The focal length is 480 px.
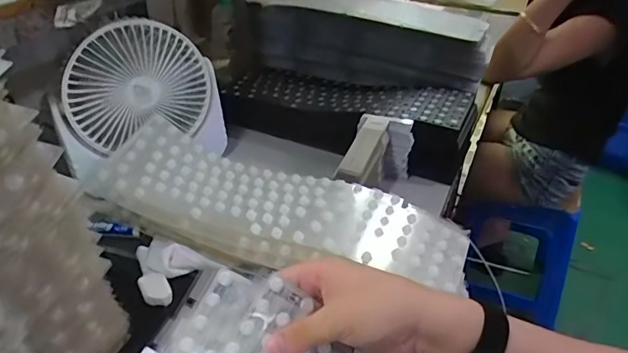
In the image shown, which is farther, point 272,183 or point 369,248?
point 272,183

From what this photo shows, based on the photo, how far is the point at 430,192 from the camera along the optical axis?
65.3cm

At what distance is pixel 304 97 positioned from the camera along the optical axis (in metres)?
0.734

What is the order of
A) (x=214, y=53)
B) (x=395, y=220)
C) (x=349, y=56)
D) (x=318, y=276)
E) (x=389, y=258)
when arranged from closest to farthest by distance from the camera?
(x=318, y=276), (x=389, y=258), (x=395, y=220), (x=349, y=56), (x=214, y=53)

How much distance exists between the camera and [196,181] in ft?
1.843

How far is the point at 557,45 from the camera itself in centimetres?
91.8

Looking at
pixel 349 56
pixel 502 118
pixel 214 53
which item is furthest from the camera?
pixel 502 118

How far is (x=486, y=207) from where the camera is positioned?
4.203 ft

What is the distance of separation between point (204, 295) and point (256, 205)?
6.39 inches

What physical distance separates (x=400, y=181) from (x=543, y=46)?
495 millimetres

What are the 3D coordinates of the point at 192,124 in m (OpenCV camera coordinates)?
(-0.158, -0.068, 0.642)

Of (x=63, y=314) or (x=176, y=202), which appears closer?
(x=63, y=314)

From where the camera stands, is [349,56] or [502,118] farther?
[502,118]

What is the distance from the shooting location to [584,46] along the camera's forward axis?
3.118 ft

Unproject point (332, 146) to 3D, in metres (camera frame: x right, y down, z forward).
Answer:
(0.029, -0.045, 0.706)

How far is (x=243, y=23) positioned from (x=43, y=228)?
0.581 meters

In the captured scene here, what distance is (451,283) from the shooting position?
437mm

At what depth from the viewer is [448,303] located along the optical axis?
34.6cm

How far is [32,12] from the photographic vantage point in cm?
45.6

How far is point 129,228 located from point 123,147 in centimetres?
9.6

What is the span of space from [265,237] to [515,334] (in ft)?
0.798

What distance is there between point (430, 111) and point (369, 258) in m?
0.277

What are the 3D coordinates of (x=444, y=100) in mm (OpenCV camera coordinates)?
(184, -108, 664)
